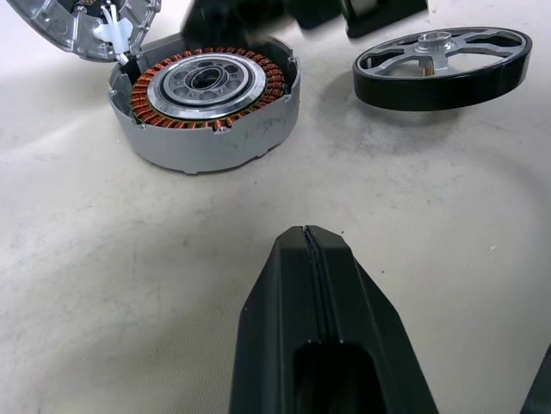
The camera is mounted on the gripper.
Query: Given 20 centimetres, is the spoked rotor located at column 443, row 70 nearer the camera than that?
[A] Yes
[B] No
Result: A
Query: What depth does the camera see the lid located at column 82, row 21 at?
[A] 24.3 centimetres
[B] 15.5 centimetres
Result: B
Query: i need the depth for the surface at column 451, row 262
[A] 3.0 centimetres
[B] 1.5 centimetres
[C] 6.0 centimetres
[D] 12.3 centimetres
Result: D
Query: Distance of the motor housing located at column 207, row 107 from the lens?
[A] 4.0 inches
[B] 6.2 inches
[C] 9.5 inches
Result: B
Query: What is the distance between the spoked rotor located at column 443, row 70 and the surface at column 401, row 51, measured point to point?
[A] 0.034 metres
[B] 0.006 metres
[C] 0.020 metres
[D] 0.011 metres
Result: A
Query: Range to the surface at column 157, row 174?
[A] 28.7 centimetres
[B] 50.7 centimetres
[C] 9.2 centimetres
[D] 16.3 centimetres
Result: D
